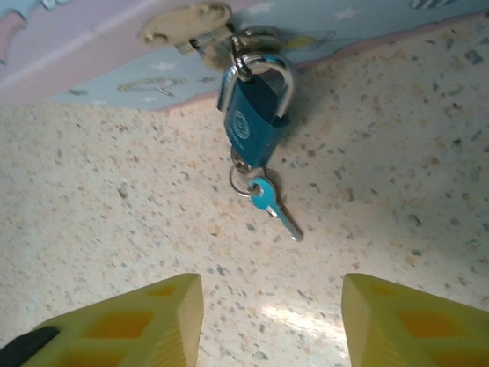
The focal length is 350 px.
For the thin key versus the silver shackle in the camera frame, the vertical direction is down.
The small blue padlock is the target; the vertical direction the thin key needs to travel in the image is up.
